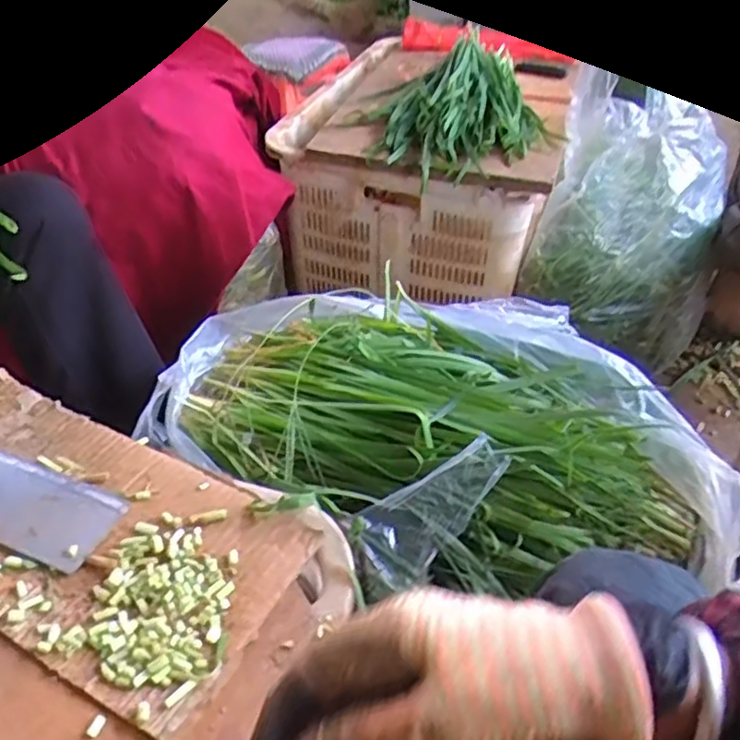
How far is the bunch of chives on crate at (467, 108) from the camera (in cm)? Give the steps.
Opposite edges: (373, 156), (503, 46)
Physical size ≈ 25.4 cm
Apparent size = √((503 − 373)² + (156 − 46)²) = 170 px
Focal length ≈ 690 px
Depth = focal length × physical size / apparent size = 690 × 25.4 / 170 = 103.1 cm
